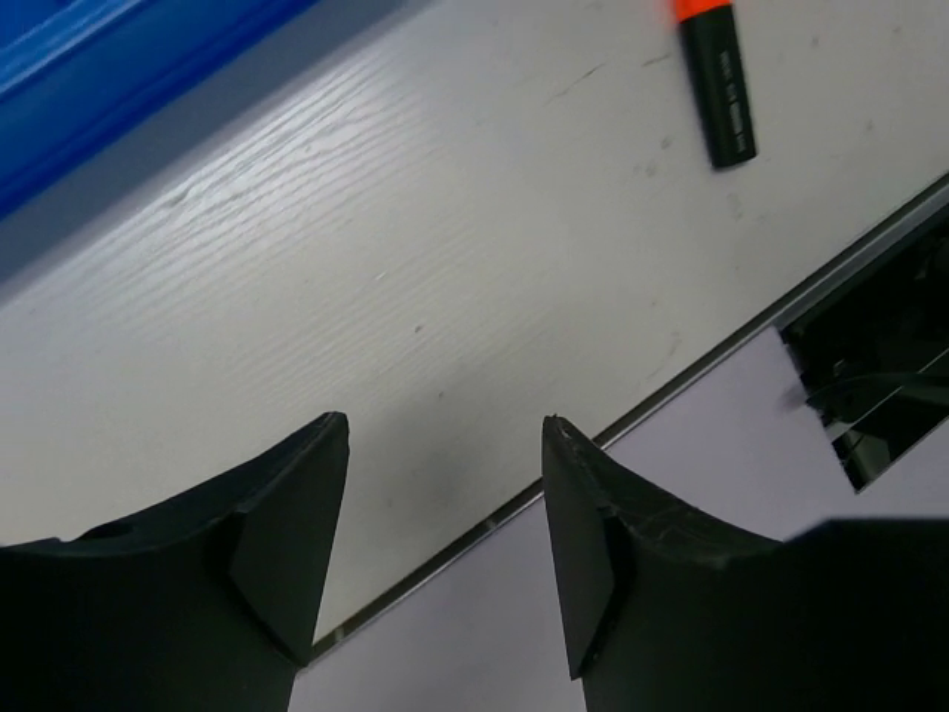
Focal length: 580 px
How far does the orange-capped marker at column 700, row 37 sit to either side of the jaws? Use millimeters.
I'd say 118 millimeters to the right.
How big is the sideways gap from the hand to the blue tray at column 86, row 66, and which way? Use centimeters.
From here, 11.5 centimeters to the left.
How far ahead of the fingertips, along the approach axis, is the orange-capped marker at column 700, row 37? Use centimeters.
Around 21.5 centimeters forward.
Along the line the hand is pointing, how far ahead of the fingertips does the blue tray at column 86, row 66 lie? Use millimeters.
106 millimeters forward.
